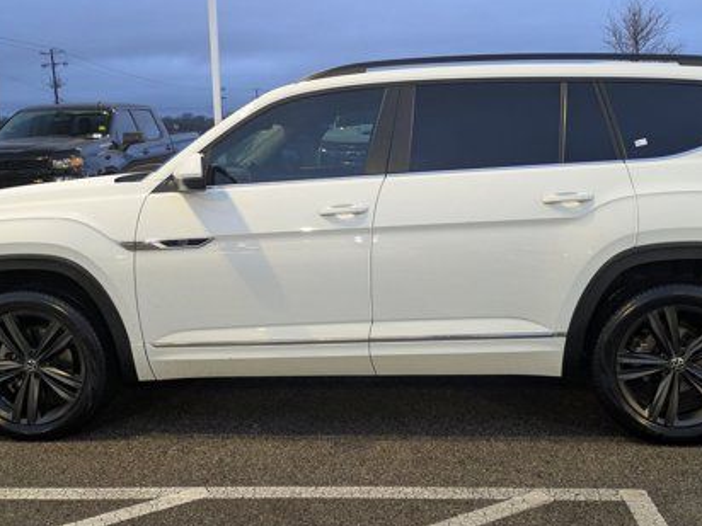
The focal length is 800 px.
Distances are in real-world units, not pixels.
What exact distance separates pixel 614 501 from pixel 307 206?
188cm

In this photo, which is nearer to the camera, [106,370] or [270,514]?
[270,514]

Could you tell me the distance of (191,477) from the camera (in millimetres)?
3733

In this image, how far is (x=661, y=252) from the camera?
362 cm

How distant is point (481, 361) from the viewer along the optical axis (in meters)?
3.80

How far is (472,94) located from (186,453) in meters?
2.26

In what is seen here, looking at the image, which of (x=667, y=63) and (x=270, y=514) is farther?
(x=667, y=63)

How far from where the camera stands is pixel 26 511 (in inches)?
137

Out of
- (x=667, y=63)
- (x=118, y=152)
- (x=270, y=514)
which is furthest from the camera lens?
(x=118, y=152)

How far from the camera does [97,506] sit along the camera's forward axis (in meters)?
3.50

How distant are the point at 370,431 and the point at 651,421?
1.39 meters

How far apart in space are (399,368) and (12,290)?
2014 millimetres

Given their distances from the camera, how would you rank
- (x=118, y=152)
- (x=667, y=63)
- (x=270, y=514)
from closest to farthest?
(x=270, y=514) < (x=667, y=63) < (x=118, y=152)

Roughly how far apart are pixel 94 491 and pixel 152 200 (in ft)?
4.48

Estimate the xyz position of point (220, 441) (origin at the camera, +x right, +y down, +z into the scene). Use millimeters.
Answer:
(-655, 903, 4114)

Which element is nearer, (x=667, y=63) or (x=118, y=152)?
(x=667, y=63)

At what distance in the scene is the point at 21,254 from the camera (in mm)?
4019

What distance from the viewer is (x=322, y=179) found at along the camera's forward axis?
3.86m

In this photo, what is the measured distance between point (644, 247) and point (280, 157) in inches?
70.9

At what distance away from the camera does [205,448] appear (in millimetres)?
4044

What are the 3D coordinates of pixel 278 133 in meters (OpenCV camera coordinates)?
(-0.36, -0.65, 4.00)

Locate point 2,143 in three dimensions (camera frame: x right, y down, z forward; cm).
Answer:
(-472, -163, 1110)

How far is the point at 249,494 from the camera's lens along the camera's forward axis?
353 centimetres
